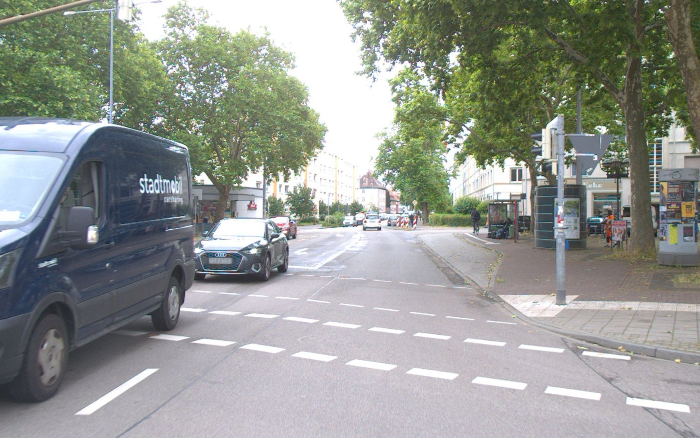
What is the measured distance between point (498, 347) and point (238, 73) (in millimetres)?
48072

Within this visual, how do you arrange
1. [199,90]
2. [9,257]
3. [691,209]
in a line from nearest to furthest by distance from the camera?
1. [9,257]
2. [691,209]
3. [199,90]

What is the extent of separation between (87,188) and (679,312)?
362 inches

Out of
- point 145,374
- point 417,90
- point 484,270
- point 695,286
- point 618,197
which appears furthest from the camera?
point 417,90

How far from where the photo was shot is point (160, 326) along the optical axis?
839 cm

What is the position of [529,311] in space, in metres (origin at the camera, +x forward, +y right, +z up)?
(11.49, 3.23, -1.58)

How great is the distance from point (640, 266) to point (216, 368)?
16662 mm

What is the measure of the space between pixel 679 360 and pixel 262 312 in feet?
20.0

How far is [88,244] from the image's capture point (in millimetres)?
5560

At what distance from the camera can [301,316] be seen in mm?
10068

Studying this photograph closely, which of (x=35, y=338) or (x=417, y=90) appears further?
(x=417, y=90)

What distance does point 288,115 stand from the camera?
167 ft

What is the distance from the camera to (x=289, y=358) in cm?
717

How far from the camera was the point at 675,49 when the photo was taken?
15369mm

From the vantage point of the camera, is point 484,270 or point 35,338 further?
point 484,270

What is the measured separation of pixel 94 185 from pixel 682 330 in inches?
312

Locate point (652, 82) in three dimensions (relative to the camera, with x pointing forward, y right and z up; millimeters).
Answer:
(27678, 13228, 5669)

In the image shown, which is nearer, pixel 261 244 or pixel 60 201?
pixel 60 201

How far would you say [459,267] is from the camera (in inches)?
859

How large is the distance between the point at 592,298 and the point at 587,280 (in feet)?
11.0

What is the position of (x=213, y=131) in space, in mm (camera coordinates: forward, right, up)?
(57543, -12221, 7479)

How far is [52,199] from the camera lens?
6.71 metres

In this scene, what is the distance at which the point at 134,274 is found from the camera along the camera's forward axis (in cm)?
701
